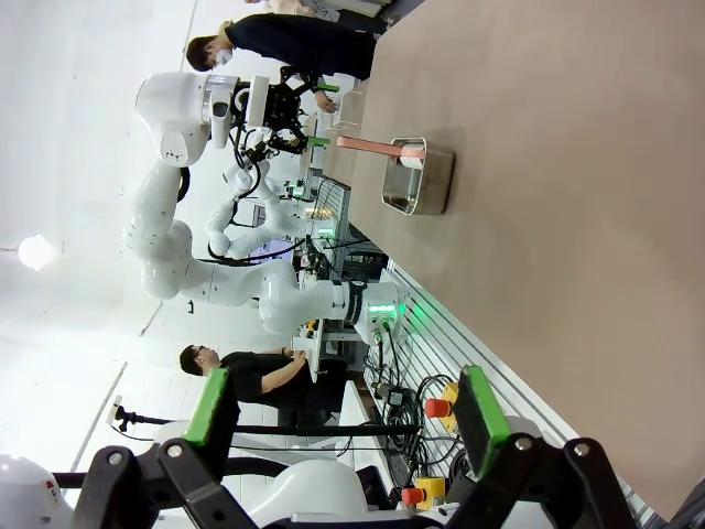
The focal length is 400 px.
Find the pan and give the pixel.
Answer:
(418, 175)

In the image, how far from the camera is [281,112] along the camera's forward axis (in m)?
0.601

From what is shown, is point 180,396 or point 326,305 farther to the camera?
point 180,396

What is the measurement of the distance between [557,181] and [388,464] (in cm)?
91.4

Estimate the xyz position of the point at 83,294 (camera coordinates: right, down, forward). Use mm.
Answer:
(-3289, 277, 4072)

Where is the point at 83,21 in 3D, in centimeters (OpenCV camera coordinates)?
(-313.0, -289.5, 317.0)

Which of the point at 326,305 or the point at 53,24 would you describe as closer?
the point at 326,305

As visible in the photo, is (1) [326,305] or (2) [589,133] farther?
(1) [326,305]

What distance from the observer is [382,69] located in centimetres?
103.3

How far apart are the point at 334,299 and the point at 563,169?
2.636 feet

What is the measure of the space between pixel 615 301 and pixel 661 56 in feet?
0.730

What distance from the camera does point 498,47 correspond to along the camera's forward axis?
484 millimetres

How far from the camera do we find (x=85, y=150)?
3.626 metres

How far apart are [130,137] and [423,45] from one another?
13.325ft

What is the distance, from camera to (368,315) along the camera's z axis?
112.4cm

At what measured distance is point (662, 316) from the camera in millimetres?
243

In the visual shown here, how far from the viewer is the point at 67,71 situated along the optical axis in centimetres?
330.7

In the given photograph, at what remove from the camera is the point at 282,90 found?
1.953 feet
